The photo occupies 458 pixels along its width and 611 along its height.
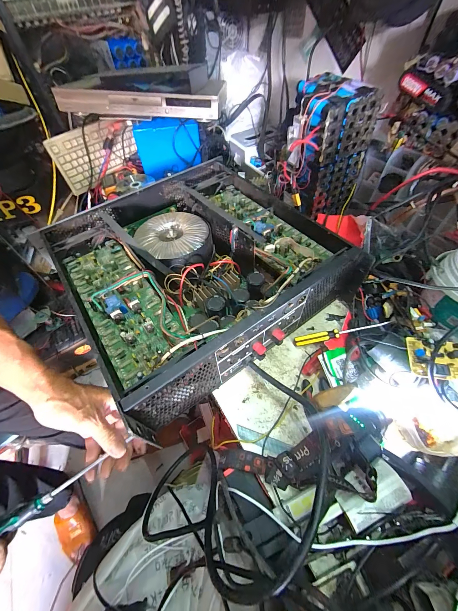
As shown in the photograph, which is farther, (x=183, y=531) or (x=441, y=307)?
(x=441, y=307)

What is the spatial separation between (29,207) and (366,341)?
1.056 metres

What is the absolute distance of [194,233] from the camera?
1.709ft

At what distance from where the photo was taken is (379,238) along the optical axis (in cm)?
50.6

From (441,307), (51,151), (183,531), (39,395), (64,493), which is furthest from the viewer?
(64,493)

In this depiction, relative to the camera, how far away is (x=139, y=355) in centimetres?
36.4

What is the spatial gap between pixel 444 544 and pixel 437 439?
0.106m

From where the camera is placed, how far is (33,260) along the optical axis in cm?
100.1

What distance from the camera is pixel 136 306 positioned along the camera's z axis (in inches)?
15.49

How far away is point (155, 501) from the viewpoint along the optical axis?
19.34 inches

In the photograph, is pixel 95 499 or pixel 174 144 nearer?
pixel 174 144

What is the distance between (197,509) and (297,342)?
35.8 centimetres

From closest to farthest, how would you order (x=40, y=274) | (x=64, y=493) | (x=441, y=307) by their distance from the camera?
(x=441, y=307)
(x=64, y=493)
(x=40, y=274)

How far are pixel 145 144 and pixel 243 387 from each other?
0.746 meters

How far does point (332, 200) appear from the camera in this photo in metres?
0.554

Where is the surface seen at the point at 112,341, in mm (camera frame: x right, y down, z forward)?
(-176, 55, 378)

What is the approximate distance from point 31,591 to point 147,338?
954mm

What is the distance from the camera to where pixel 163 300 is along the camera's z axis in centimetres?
40.0

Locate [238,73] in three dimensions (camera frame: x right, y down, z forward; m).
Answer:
(0.029, -0.710, 0.763)

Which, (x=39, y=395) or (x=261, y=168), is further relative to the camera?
(x=261, y=168)

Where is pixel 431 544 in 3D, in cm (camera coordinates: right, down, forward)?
(20.5, 24.2, 25.2)

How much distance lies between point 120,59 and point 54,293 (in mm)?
869

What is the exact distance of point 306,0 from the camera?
585 millimetres
